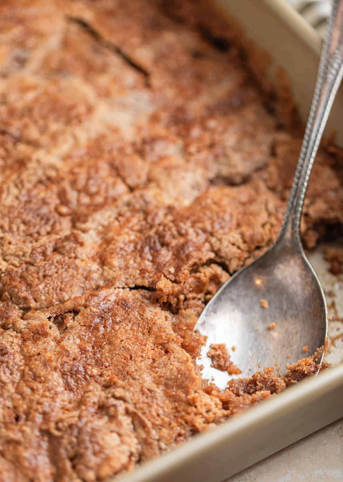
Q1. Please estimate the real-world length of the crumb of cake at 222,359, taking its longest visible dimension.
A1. 13 mm.

